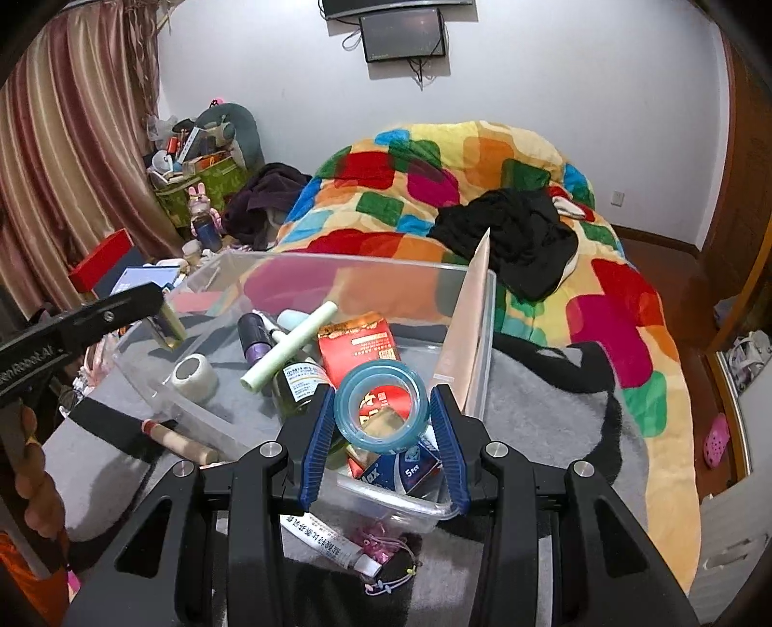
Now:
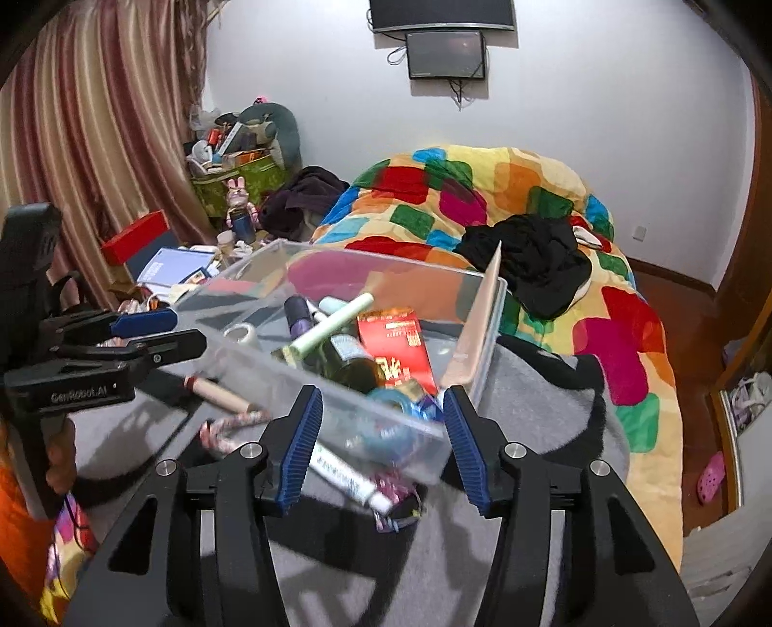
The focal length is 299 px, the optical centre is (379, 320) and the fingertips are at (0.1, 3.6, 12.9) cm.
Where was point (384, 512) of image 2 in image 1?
[372, 575]
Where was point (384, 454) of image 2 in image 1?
[365, 502]
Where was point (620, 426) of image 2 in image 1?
[635, 425]
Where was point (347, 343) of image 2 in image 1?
[302, 375]
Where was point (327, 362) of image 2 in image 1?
[281, 398]
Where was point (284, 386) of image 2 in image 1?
[238, 433]
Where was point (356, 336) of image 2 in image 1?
[317, 358]
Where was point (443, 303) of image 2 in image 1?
[421, 301]
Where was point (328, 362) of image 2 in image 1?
[282, 399]
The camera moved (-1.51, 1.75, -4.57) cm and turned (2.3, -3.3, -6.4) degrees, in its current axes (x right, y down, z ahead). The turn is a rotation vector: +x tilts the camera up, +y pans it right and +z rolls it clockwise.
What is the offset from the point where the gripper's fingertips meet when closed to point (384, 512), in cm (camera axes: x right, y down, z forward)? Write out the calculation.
Match in image 1: (372, 575)
Lens distortion: too large to triangulate
Depth by eye ≈ 15.0 cm
Right of the camera ≈ 0.3 cm
Down from the camera ≈ 11.4 cm
Offset = (right, down, depth) - fingertips = (0.3, 11.4, 15.0) - (0.1, 3.6, 12.9) = (0.2, 7.8, 2.1) cm
Between the fingers? no
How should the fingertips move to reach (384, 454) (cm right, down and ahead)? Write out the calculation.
Match in image 1: (365, 502)
Lens distortion: too large to triangulate
Depth by eye ≈ 17.4 cm
Right of the camera ≈ 0.3 cm
Down from the camera ≈ 8.4 cm
Offset = (right, down, depth) - fingertips = (0.3, 8.4, 17.4) - (0.1, 3.6, 12.9) = (0.2, 4.8, 4.5) cm
Between the fingers? no
